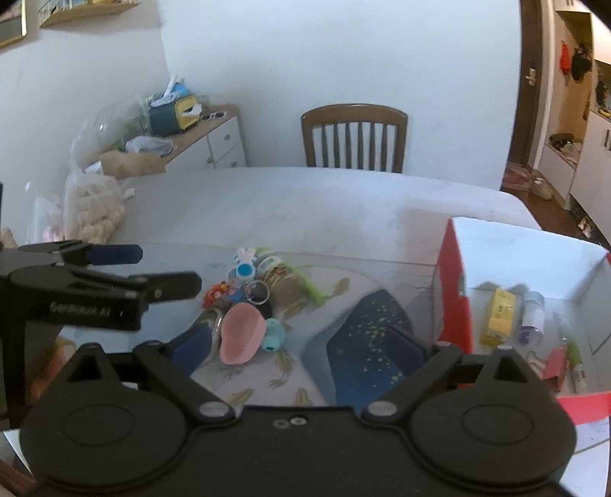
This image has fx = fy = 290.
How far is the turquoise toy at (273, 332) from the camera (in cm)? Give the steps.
True span: about 3.8 cm
Edge pixels: (270, 351), (277, 319)
Apparent span = sqrt((277 - 270)^2 + (351 - 319)^2) = 33 px
Depth = focal length * true span / apparent span = 290 * 3.8 / 33 = 33.4 cm
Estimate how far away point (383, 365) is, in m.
0.286
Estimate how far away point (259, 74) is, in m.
1.046
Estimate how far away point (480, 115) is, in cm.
92.3
